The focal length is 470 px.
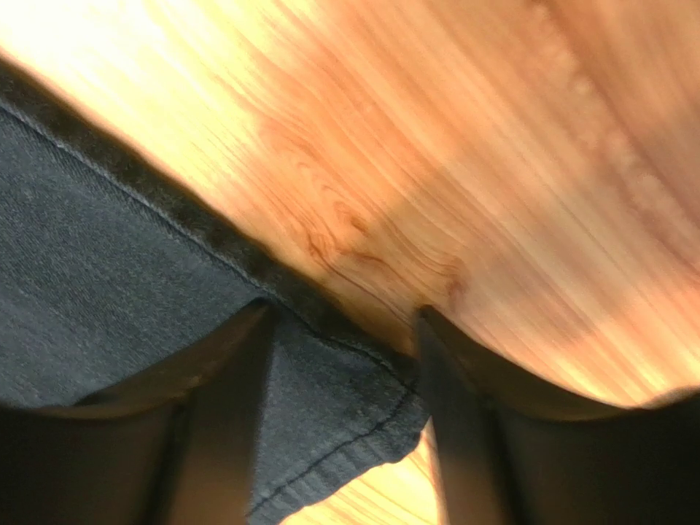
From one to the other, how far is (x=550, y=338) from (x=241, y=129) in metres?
0.12

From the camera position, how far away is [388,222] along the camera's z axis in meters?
0.14

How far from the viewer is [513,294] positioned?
14.7 cm

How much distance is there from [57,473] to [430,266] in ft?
0.37

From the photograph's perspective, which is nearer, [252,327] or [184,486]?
[184,486]

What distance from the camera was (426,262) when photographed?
0.470 feet

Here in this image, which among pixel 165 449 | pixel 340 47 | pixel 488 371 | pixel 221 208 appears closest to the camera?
pixel 165 449

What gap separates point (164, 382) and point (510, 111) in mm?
105

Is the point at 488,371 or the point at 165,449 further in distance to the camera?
the point at 488,371

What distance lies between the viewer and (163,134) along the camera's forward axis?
5.07 inches

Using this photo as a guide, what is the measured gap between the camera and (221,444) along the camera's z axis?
9.7cm

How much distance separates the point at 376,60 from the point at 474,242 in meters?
0.06

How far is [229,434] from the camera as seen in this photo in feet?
0.34

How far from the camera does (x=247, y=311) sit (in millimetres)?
136

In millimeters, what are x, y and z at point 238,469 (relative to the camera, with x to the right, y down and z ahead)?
(-27, 50, 112)

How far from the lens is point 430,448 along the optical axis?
0.583ft

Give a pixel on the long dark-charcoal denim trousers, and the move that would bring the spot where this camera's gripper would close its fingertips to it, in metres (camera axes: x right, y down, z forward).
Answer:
(49, 274), offset (-0.096, -0.013, 0.002)

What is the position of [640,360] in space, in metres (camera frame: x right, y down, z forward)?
(0.097, 0.033, 0.156)
